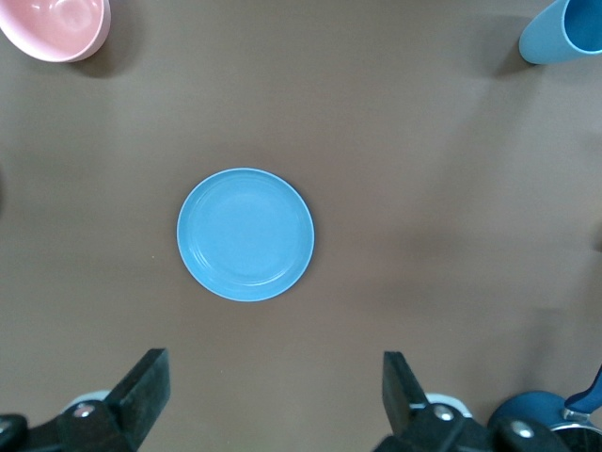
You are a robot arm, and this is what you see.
> How far sideways, vertically and forward or back is the blue plate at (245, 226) from the tool tip? Use m. Digits only. Use signs: + is right and down and forward.
[-0.071, -0.017, 0.384]
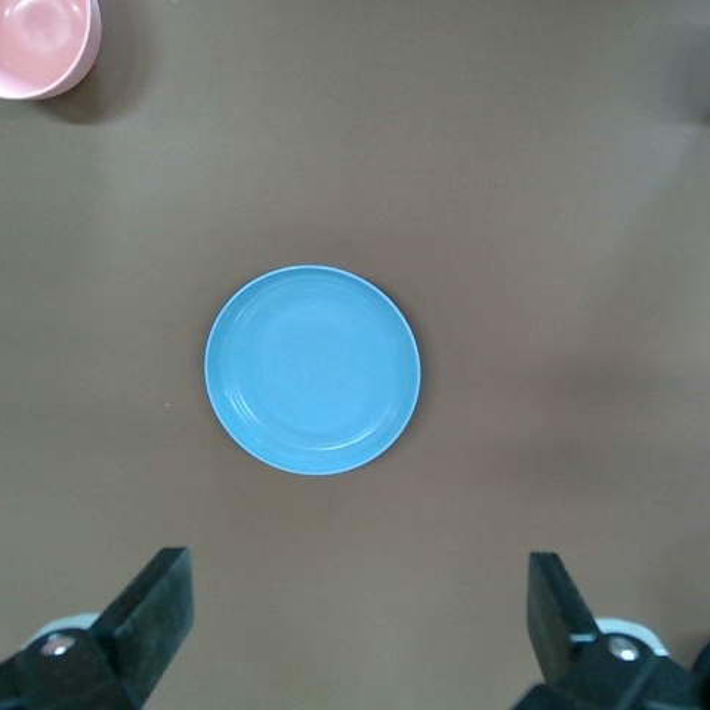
> How far sideways, vertically and forward or back is the blue plate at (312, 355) from the tool tip? Use m. Digits only. Positive means right and down and forward.
[-0.071, -0.017, 0.385]
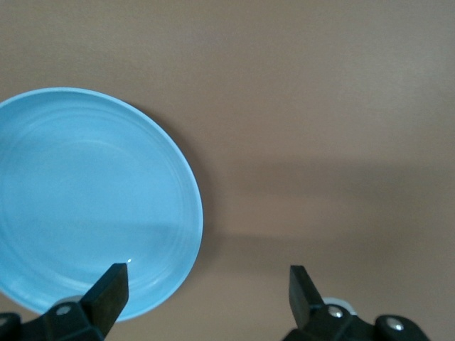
> How far sideways, vertically and forward or back is the blue plate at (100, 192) from the tool tip? Use m. Digits only. Count right and down and forward as positive.
[-0.098, -0.034, 0.075]
